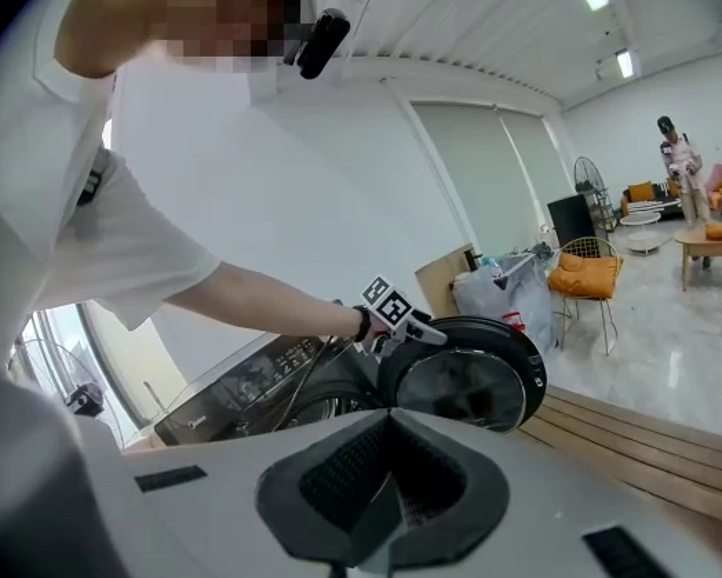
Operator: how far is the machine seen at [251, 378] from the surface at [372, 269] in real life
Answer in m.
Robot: 1.09 m
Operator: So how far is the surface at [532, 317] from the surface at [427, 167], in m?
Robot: 1.43 m
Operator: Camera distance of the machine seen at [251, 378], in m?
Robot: 0.44 m
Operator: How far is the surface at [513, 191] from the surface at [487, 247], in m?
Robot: 1.08 m
